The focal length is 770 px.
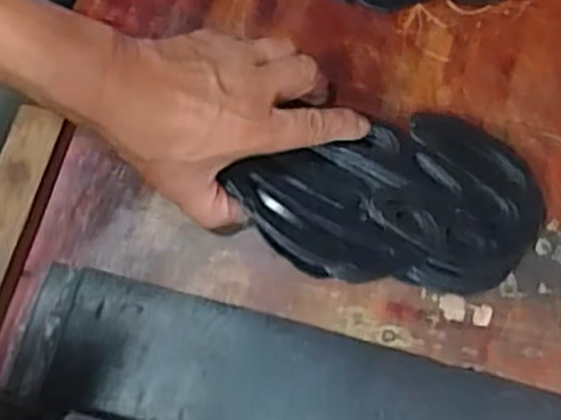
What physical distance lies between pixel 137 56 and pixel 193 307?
0.559 feet

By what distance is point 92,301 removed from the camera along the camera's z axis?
0.507 meters

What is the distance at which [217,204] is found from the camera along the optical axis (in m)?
0.474

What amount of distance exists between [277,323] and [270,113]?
0.141 metres

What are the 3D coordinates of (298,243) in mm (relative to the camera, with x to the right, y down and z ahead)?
(11, 20, 484)

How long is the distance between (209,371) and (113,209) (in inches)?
4.91

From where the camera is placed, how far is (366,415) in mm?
491

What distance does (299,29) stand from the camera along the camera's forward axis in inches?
21.15

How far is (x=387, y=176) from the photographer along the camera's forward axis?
19.88 inches

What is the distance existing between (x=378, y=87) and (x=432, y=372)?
0.192 m

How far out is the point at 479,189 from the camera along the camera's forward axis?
0.496 metres

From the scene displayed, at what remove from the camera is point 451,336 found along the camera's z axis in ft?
1.649

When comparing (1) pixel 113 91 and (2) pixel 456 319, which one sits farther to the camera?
(2) pixel 456 319

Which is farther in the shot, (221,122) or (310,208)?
(310,208)

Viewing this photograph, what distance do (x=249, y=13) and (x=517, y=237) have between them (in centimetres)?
24.2

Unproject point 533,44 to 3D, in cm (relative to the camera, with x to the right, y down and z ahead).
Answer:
(17.9, -11.7, 53.6)

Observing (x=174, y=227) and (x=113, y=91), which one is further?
(x=174, y=227)

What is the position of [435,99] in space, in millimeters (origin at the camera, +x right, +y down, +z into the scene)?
(108, -77, 531)

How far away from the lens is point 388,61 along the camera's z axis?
20.93 inches

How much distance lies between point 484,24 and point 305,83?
151 mm

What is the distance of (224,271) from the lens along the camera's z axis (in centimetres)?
51.0
